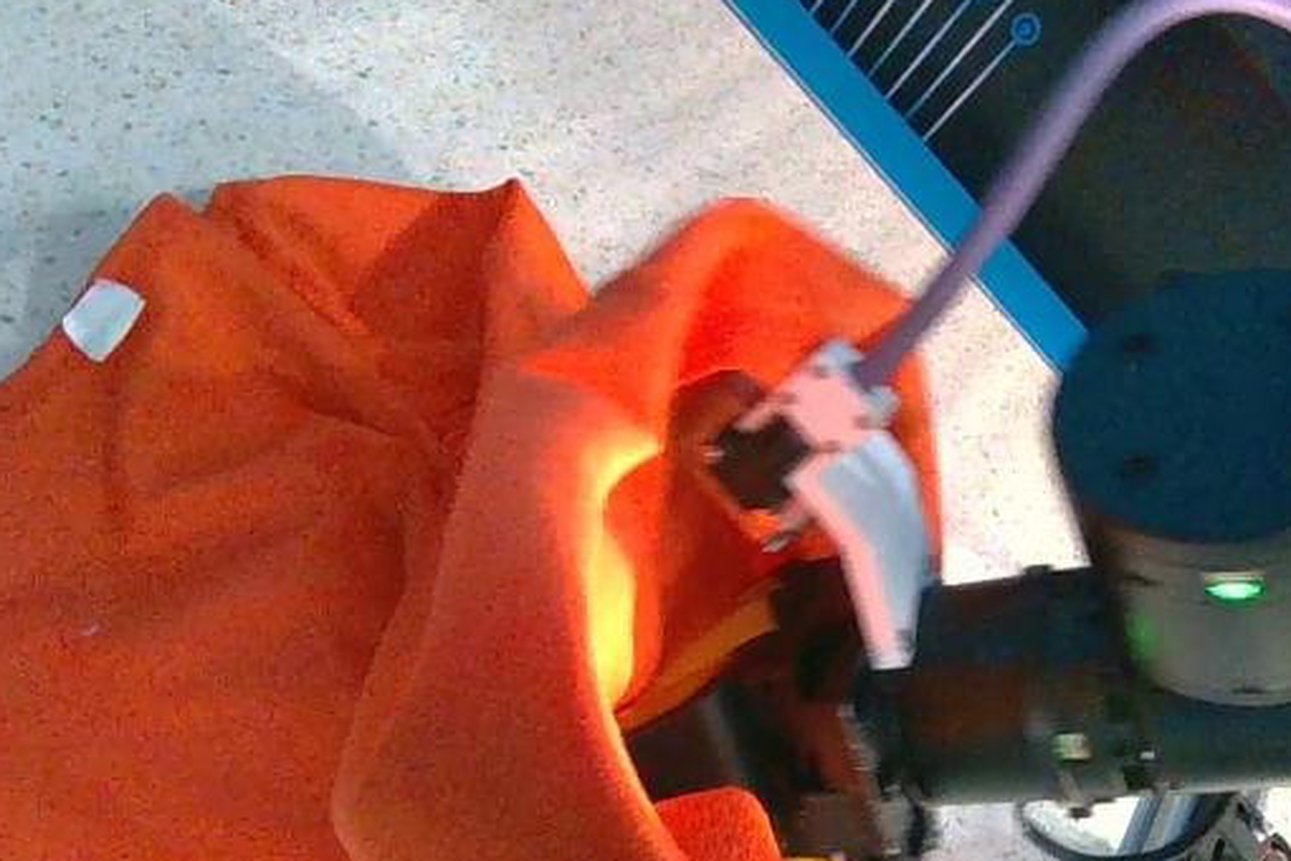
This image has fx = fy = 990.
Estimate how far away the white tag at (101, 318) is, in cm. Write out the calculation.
Actual size ≈ 2.6 cm
Endpoints: (74, 345), (130, 290)
Size in pixels = √((130 - 74)² + (345 - 290)²) = 78 px
Depth = focal length · actual size / size in pixels = 990 · 2.6 / 78 = 33.0 cm
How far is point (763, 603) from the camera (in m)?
0.250
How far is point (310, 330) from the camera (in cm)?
35.2
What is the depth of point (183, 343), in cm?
33.3
